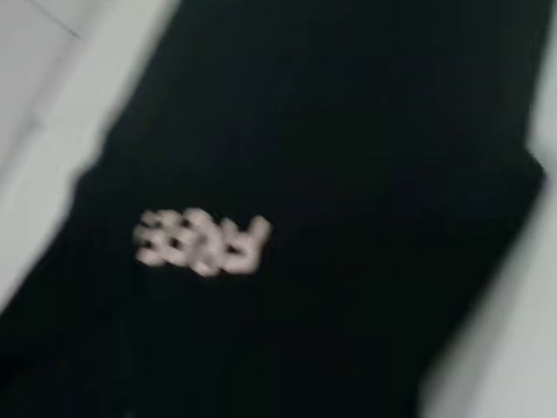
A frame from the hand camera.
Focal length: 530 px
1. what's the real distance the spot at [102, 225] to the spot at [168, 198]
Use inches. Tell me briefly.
Roughly 4.3 inches in a straight line.
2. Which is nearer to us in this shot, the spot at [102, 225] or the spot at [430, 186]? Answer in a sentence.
That's the spot at [430, 186].
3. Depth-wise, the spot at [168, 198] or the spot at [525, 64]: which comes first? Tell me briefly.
Going with the spot at [525, 64].
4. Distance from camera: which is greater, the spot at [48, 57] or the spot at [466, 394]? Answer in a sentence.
It's the spot at [48, 57].
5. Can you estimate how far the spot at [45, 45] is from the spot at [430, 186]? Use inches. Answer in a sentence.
The distance is about 30.6 inches.
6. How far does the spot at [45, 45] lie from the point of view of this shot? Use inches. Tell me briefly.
35.2 inches, roughly.
